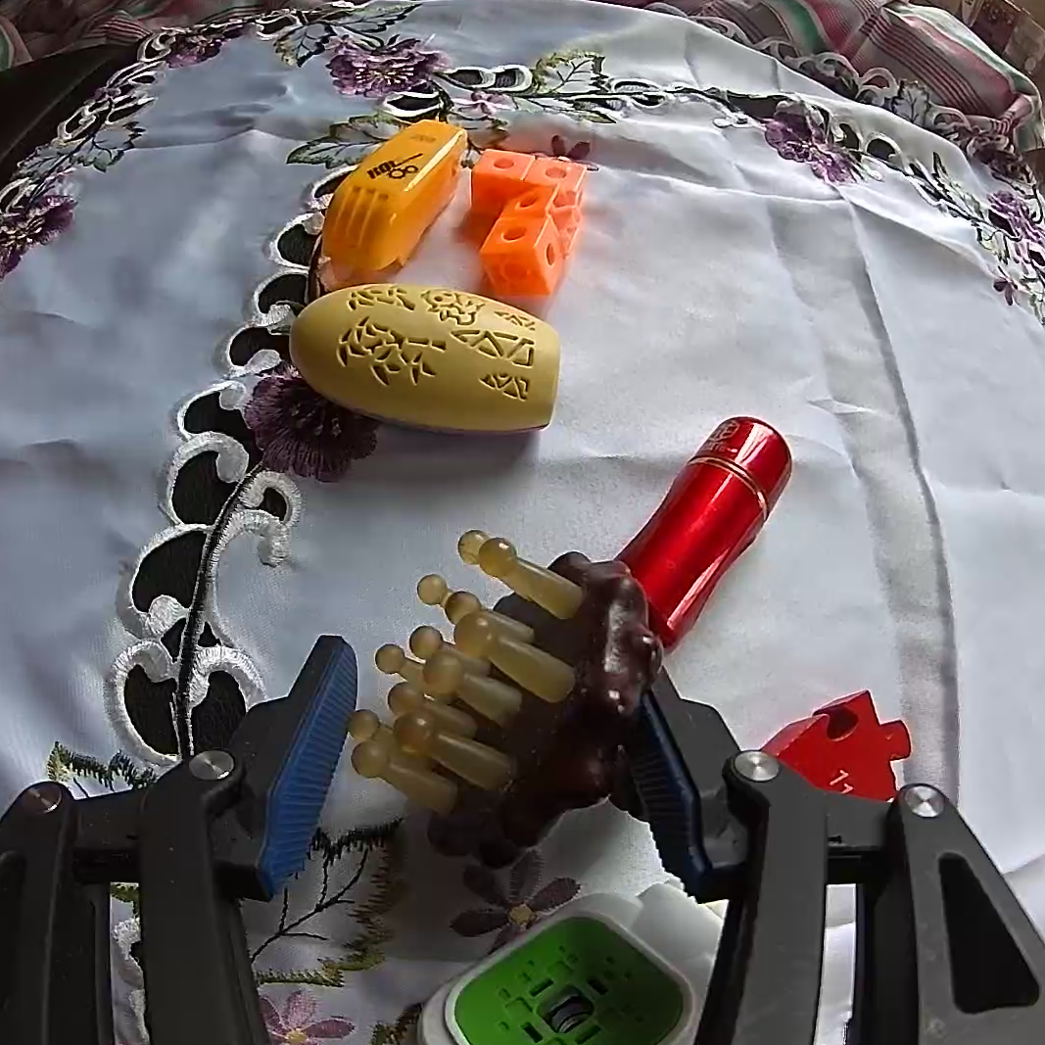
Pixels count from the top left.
Actual length of the yellow oval case at (x=432, y=357), please.
73 mm

Distance between the yellow oval case at (x=432, y=357) and the red tube at (x=706, y=524) please
80 mm

Which is nearest the camera out of the orange case at (x=398, y=196) and the yellow oval case at (x=432, y=357)?
the yellow oval case

Work out how far the red tube at (x=706, y=524) is from the camera's viewpoint.
138 mm

